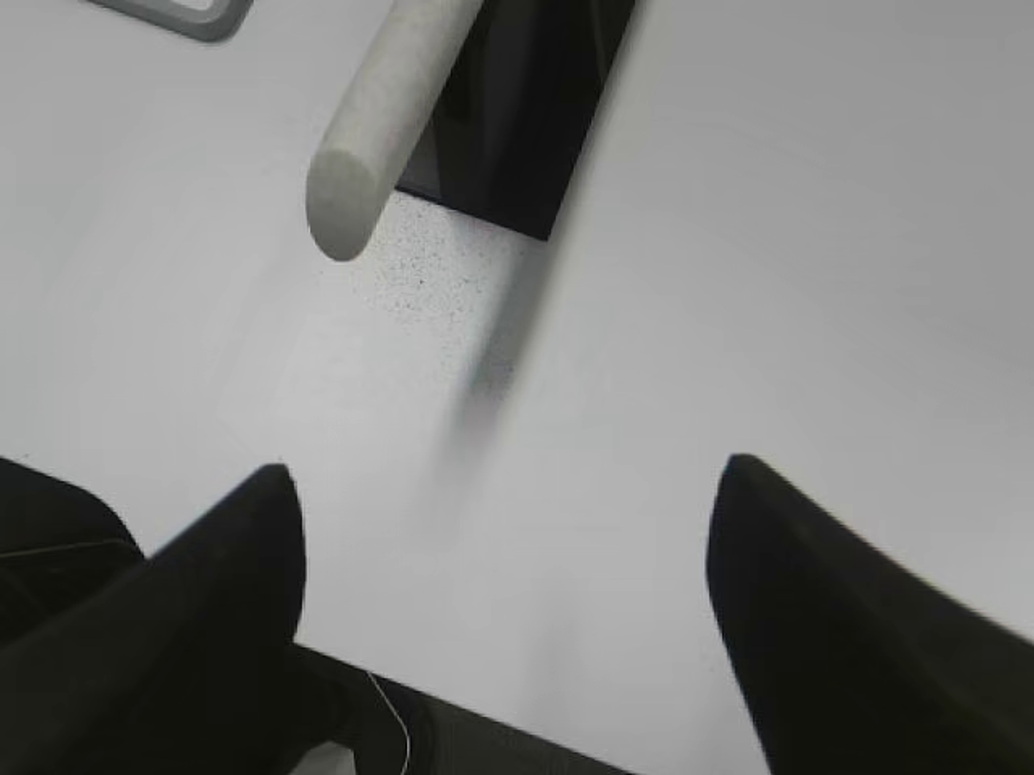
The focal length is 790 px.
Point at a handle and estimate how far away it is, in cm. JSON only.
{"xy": [390, 100], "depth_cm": 19.0}
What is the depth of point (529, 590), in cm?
30.7
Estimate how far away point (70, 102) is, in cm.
34.9
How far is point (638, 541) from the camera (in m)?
0.31
